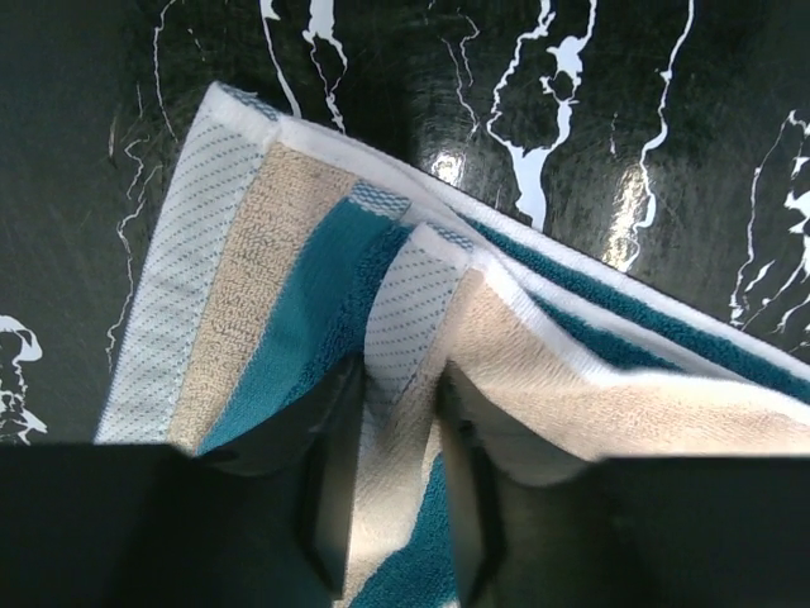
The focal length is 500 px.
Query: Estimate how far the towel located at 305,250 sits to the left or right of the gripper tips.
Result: Roughly 0.028 m left.
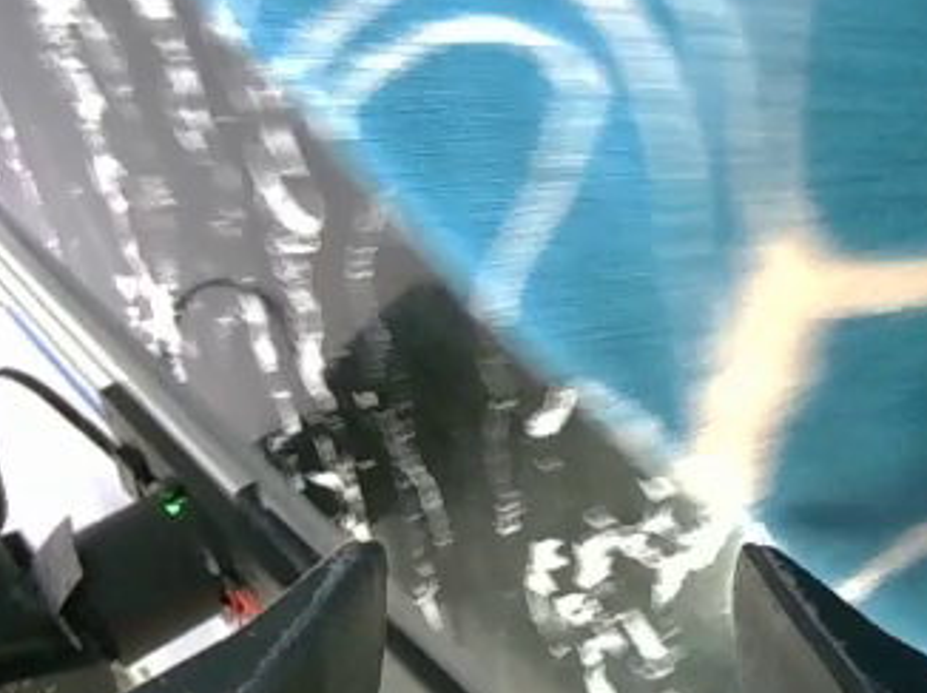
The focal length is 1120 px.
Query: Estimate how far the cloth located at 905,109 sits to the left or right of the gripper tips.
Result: Roughly 0.036 m right.
